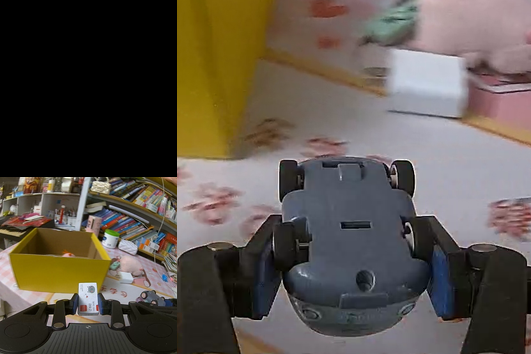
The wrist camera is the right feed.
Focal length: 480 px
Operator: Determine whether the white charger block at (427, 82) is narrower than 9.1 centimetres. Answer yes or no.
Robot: Yes.
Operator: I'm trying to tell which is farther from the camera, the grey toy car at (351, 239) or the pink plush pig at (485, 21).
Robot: That's the pink plush pig.
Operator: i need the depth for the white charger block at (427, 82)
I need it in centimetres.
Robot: The camera is 31.4 centimetres from the white charger block at (427, 82).
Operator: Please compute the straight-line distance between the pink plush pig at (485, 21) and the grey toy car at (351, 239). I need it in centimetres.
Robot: Around 25.0 centimetres, point to point.
